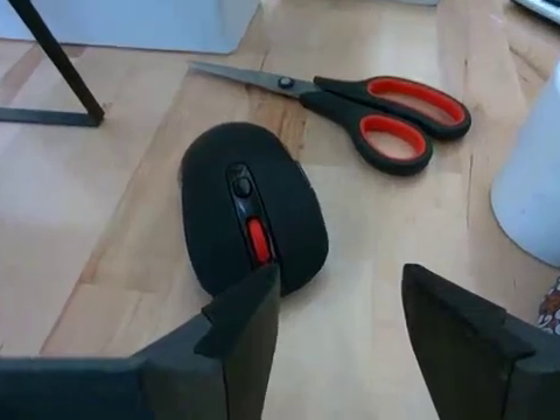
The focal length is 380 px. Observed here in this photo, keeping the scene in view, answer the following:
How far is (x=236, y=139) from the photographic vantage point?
7.24 inches

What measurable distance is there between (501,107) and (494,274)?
0.124 meters

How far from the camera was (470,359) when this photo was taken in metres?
0.068

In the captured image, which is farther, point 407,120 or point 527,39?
point 527,39

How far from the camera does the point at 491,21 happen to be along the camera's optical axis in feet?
0.965

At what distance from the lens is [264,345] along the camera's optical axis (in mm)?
85

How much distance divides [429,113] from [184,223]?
0.163m

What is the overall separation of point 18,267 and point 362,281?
0.555 ft

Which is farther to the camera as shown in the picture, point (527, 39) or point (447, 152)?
point (527, 39)

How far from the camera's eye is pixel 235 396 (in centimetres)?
6.5

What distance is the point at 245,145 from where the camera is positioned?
0.180m

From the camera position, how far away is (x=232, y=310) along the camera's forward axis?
0.076 metres

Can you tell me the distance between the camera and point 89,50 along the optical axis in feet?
1.011

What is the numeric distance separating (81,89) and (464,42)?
27.2 cm

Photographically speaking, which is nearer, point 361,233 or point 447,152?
point 361,233

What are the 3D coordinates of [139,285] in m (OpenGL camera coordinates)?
(-0.066, -0.036, -0.183)

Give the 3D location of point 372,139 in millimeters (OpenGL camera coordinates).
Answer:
(56, 42, -225)

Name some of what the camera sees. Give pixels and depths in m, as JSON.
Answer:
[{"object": "scissors", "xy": [351, 105], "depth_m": 0.233}]
